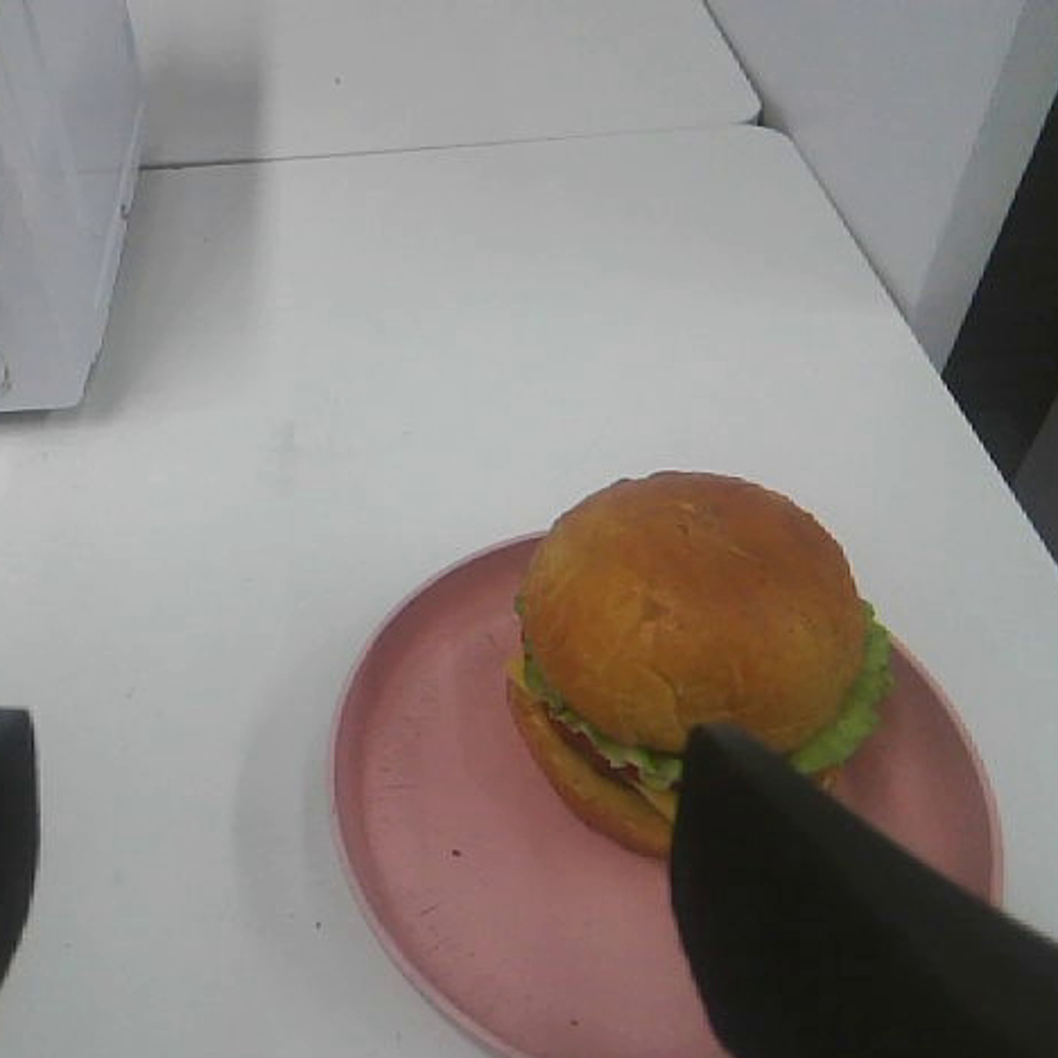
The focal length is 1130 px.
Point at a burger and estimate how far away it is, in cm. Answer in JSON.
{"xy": [681, 602], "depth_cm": 32.3}
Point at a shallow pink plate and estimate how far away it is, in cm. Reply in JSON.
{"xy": [437, 790], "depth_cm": 39.0}
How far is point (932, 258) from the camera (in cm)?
53.2
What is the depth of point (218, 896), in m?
0.376
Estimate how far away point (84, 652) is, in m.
0.447
